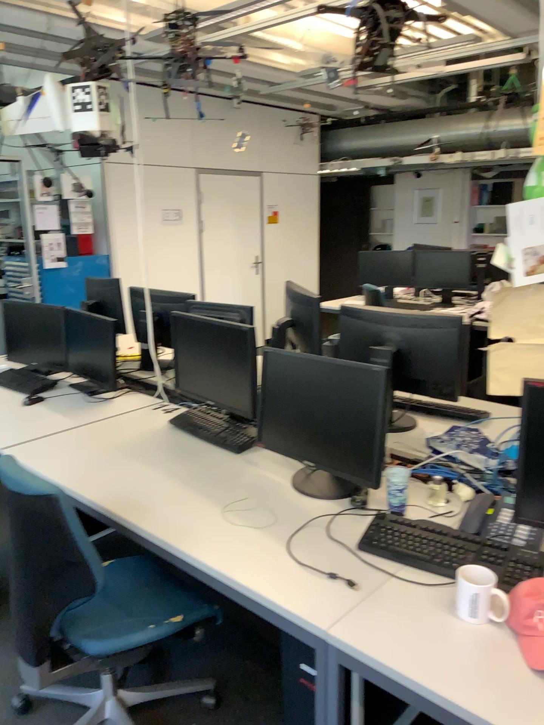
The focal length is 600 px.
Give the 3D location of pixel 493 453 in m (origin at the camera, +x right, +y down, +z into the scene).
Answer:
(0.79, 0.35, 2.15)

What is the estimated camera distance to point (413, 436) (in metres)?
2.42

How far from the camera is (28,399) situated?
2.93 meters

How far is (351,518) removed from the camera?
179 centimetres

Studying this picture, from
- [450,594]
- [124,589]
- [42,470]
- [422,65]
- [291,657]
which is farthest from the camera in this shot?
[42,470]

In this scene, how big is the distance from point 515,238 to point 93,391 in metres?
2.28

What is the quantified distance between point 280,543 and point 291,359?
0.62 metres

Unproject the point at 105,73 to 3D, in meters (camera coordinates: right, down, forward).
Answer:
(-0.70, -1.18, 2.53)

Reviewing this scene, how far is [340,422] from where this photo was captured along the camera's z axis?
1869 millimetres

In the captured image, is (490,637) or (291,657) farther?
(291,657)

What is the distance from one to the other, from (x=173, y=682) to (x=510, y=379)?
1.49 m

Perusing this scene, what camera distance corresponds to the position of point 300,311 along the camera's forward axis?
2.96 metres

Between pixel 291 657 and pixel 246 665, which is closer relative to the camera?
pixel 291 657

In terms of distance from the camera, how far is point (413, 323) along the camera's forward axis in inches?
98.0

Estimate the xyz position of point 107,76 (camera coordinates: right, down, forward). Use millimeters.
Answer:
(-692, -1180, 2557)

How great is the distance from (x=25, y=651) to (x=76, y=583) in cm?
32

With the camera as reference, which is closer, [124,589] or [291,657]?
[291,657]

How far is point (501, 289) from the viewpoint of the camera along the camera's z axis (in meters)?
1.56

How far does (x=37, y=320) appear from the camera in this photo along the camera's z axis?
3441mm

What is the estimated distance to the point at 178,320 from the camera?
250 cm

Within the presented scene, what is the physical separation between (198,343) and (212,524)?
0.87m

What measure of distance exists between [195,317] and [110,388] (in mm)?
946

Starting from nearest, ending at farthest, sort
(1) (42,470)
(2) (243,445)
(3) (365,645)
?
(3) (365,645) → (1) (42,470) → (2) (243,445)
